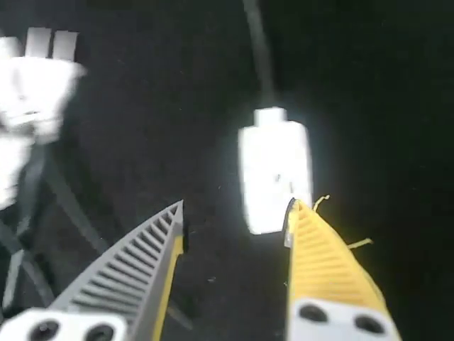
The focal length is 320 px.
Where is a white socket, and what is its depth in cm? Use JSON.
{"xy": [274, 170], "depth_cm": 17.1}
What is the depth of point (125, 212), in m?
0.174
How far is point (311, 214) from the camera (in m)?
0.119
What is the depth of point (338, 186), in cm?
17.1
